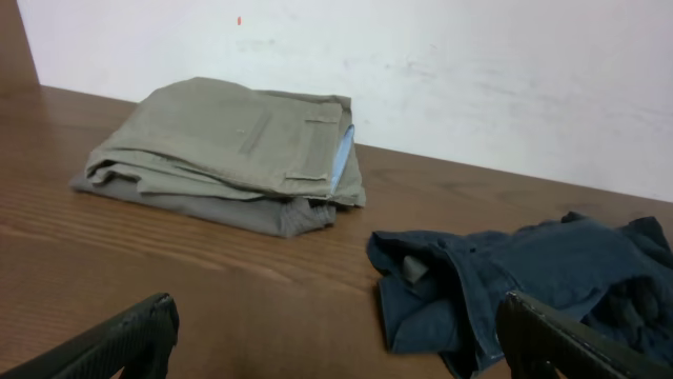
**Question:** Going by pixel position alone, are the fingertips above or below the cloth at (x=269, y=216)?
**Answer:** In the image, the fingertips are below the cloth at (x=269, y=216).

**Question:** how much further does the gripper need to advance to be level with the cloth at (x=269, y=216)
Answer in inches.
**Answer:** Around 9.8 inches to go.

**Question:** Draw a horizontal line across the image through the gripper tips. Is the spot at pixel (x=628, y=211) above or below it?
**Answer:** In the image, the spot at pixel (x=628, y=211) is above the gripper tips.

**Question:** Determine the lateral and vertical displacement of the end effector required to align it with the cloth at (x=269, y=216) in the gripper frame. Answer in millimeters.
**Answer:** To center the cloth at (x=269, y=216) on the tool axis, the gripper moves 75 millimeters to the left and 117 millimeters down.

